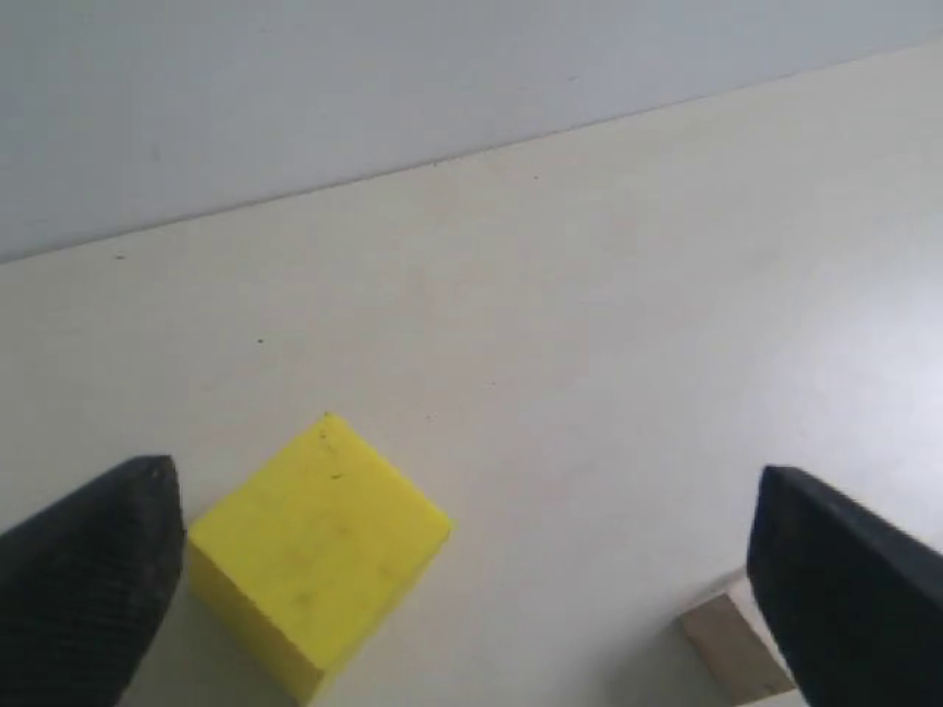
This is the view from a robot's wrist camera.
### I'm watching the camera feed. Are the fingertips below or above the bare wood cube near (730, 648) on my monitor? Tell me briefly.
In the frame, the fingertips are above the bare wood cube near (730, 648).

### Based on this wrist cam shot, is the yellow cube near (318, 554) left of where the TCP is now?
Yes

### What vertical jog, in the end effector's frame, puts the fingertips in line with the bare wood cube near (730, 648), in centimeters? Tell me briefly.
Go 14.5 cm down.

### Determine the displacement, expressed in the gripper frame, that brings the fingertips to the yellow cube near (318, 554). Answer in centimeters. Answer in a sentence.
It's 4.7 cm left, 7.0 cm down and 7.9 cm forward in the gripper's frame.

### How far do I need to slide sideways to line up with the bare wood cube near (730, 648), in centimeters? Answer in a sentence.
The side-to-side move that centers the gripper on the bare wood cube near (730, 648) is 9.8 cm right.

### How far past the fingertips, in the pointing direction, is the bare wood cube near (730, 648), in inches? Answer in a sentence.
In the gripper's forward direction, the gap from the tips to the bare wood cube near (730, 648) measures 4.7 in.

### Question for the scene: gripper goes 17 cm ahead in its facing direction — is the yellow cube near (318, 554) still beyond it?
No

